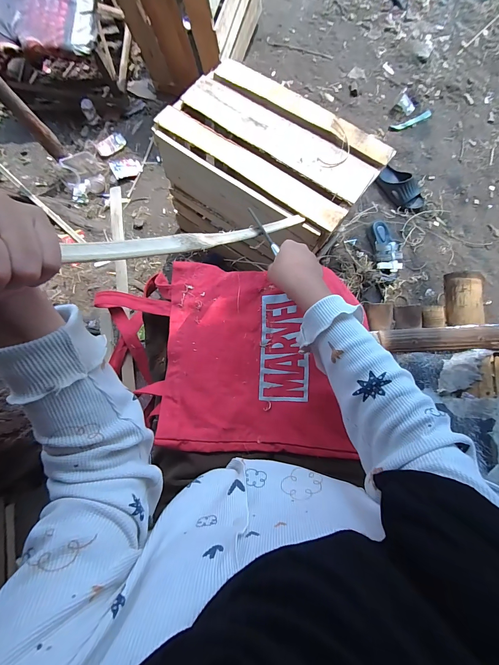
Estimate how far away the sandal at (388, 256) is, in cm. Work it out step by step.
Edges: (380, 221), (391, 283)
Physical size ≈ 24.4 cm
Apparent size = √((391 - 380)² + (283 - 221)²) = 63 px
Focal length ≈ 290 px
Distance = focal length · physical size / apparent size = 290 · 24.4 / 63 = 112.3 cm
